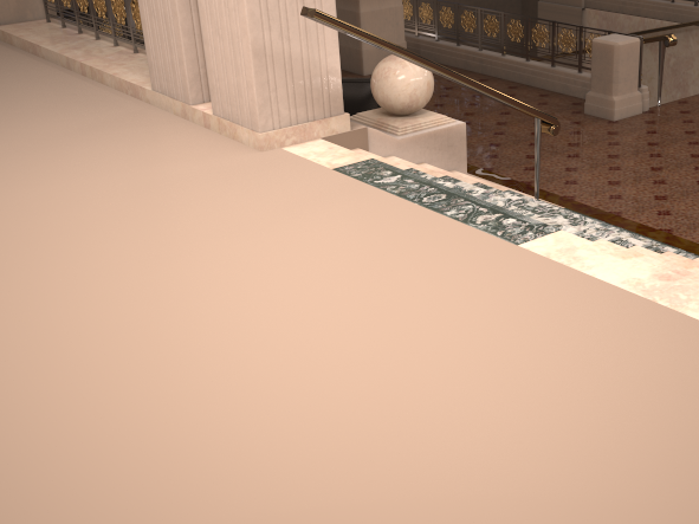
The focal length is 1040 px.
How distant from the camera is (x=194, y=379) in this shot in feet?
14.5

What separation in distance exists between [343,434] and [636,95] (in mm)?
8192

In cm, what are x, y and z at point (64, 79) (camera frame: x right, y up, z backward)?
(-254, 163, -978)

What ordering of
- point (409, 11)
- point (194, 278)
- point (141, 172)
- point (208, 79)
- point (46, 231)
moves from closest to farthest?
point (194, 278) → point (46, 231) → point (141, 172) → point (208, 79) → point (409, 11)

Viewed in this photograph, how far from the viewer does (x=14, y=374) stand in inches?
180

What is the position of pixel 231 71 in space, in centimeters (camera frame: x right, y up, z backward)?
(-81, 131, -743)

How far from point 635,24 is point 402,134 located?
9634mm

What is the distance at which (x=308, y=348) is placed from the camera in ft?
15.0

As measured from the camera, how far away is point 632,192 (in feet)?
29.4

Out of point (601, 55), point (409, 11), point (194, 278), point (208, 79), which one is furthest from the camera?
point (409, 11)

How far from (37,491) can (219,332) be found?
127 cm

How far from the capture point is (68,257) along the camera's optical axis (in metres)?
5.77

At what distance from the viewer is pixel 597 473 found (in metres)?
3.54

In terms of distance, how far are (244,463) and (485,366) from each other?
3.69 ft

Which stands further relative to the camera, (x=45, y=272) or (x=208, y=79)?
(x=208, y=79)

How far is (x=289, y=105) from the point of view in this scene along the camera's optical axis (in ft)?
24.3

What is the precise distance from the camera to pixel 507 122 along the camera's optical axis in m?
11.2

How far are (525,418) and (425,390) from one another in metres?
0.45

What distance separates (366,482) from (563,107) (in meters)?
8.72

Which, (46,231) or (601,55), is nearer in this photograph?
(46,231)

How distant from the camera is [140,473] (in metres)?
3.78

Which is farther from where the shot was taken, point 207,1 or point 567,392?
point 207,1

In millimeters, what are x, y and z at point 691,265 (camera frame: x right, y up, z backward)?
(1928, -17, -5744)
